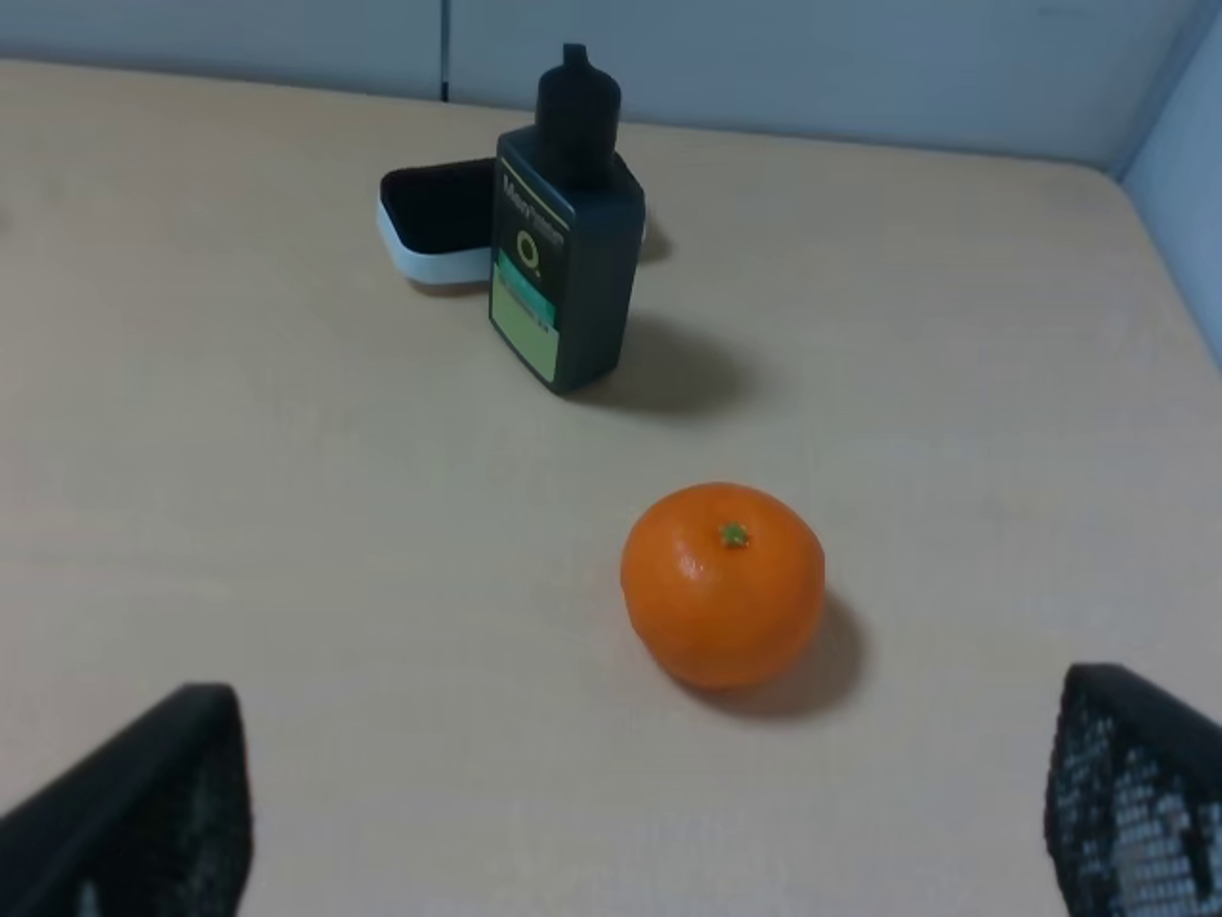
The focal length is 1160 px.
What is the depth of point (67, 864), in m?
0.084
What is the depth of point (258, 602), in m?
0.432
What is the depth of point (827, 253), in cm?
61.9
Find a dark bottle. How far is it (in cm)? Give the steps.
Location: (569, 201)
Endpoints: (560, 392), (577, 45)
Size in pixels = √((577 − 560)² + (392 − 45)²) = 347 px
True size ≈ 14.7 cm
Depth = focal length × true size ÷ size in pixels = 1160 × 14.7 ÷ 347 = 49.1 cm
